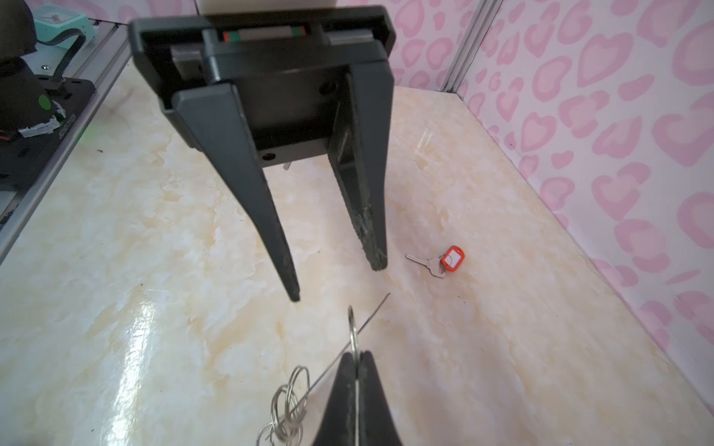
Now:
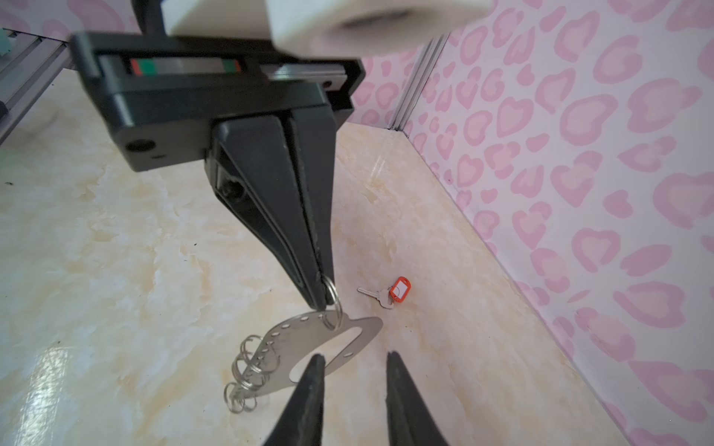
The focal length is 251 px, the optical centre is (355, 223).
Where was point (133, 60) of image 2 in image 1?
moved
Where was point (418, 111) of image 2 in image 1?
[475, 68]
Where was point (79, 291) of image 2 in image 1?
[155, 243]
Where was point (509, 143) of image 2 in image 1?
[593, 93]
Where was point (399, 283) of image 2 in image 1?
[452, 252]
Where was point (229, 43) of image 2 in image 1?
moved
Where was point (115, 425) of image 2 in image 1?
[187, 359]
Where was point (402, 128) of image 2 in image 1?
[455, 90]
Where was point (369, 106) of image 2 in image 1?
[418, 67]
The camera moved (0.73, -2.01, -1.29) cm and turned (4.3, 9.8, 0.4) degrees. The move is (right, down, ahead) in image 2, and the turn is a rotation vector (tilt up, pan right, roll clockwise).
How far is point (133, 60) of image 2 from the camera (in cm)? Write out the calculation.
Same point in image 1: it moved, so can't triangulate
Depth ≈ 7.2 cm
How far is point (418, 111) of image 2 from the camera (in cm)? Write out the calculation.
Same point in image 1: (475, 68)
Lens distortion: small, but non-square pixels can throw off triangulation
Depth ≈ 72.8 cm
